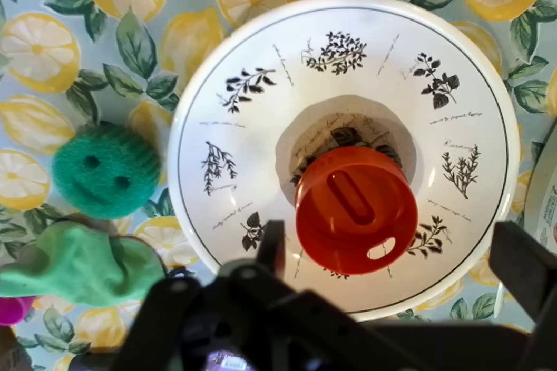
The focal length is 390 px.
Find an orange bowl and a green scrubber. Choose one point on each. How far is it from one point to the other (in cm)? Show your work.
Orange bowl: pixel (342, 241), depth ~ 43.1 cm
Green scrubber: pixel (106, 170), depth ~ 39.3 cm
Offset in the image plane ~ 25.4 cm
Depth offset = 43.1 - 39.3 = 3.8 cm
Distance = sqrt(offset in the image plane**2 + depth offset**2) = sqrt(25.4**2 + 3.8**2) = 25.7 cm
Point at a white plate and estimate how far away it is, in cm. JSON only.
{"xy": [508, 141], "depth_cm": 35.4}
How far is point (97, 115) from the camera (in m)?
0.408
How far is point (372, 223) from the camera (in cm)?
43.3
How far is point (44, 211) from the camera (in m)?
0.453
